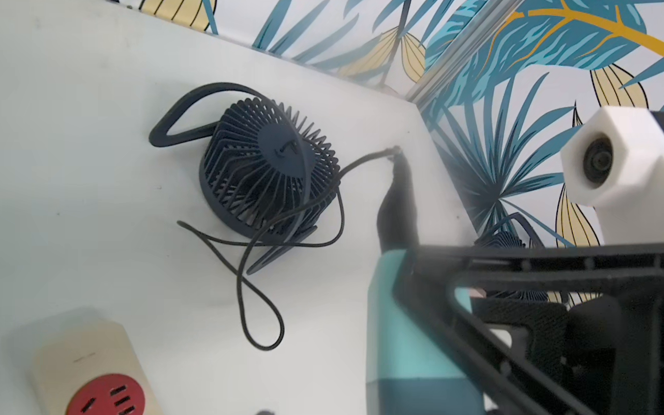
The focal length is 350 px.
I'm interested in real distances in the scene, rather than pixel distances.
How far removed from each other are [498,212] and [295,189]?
0.455m

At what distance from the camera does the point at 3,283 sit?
0.248 metres

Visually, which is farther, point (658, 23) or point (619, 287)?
point (658, 23)

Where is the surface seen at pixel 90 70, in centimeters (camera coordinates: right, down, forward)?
(-21.8, -11.7, 36.1)

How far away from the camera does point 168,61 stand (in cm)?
41.7

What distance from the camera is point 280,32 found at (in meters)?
0.543

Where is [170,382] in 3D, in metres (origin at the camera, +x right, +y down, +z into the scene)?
(-0.114, 0.119, 0.263)

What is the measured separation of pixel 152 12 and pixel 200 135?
0.197 meters

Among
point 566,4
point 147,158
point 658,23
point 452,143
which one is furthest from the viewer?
point 452,143

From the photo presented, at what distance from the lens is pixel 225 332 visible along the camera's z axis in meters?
0.299

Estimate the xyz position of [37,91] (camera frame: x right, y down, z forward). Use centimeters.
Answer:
(-23.6, -8.7, 32.4)

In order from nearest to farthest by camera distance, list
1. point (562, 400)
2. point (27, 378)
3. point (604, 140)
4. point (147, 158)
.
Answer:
point (562, 400) < point (604, 140) < point (27, 378) < point (147, 158)

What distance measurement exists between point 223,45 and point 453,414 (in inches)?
19.53

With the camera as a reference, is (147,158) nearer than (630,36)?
Yes

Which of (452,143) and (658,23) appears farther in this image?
(452,143)

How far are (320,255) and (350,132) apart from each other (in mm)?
220

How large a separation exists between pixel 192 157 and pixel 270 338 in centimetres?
18.5

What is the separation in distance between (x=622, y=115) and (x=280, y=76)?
45.4 cm

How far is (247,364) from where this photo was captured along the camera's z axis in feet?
0.967

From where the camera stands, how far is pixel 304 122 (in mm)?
388

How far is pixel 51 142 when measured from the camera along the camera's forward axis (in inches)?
12.17

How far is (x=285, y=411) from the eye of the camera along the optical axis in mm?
290

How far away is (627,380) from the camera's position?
7.3 centimetres
